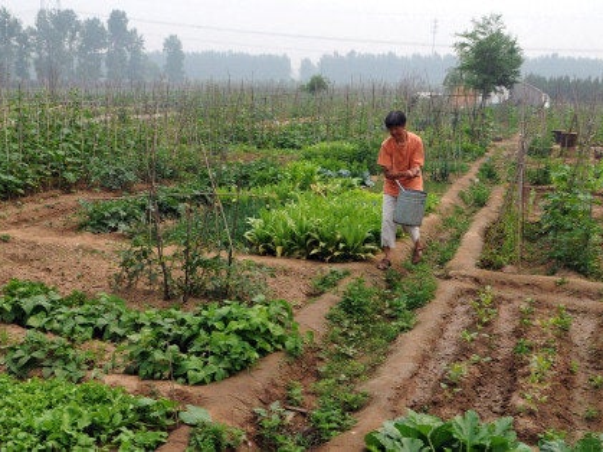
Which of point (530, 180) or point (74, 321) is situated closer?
point (74, 321)

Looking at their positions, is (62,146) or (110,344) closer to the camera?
(110,344)

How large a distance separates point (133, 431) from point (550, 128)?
66.2 ft

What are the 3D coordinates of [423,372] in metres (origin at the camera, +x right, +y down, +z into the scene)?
(0.87, 1.05, 5.08)

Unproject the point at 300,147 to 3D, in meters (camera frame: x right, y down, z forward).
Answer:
(-0.04, -1.92, 17.09)

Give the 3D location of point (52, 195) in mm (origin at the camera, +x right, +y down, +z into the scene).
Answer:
(-3732, -465, 10200)

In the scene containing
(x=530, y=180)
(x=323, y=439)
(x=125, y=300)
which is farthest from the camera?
(x=530, y=180)

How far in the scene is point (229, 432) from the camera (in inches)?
150

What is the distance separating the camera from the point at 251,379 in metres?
4.57

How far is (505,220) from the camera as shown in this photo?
8907 mm

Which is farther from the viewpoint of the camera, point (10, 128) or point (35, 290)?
point (10, 128)

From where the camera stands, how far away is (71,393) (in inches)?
152

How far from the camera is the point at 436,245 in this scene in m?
8.75

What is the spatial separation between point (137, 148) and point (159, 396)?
8.69m

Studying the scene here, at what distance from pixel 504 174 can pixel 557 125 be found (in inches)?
339

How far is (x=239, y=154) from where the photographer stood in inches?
594

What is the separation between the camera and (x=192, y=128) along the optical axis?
45.3 feet

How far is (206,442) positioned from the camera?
3627mm

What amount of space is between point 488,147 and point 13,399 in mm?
18293

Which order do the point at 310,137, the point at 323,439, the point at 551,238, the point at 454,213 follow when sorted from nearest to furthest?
the point at 323,439 → the point at 551,238 → the point at 454,213 → the point at 310,137

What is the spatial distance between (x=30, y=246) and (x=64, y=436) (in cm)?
439

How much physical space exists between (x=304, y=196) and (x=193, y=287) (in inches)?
141

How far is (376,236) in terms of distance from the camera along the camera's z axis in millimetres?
8029
